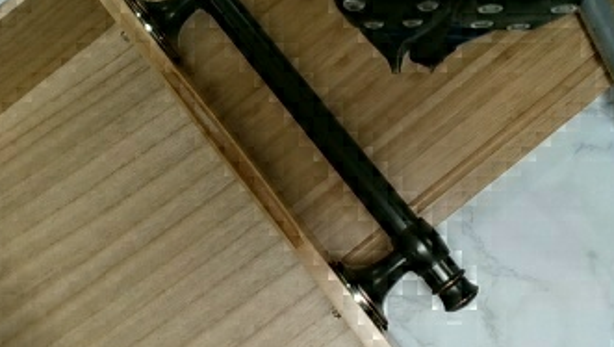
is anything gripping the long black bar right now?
No, nothing is gripping the bar.
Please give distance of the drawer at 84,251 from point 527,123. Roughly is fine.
~35 centimeters
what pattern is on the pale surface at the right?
It has grey marble-like veining.
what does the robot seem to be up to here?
It looks like it's working on opening or closing a wooden drawer.
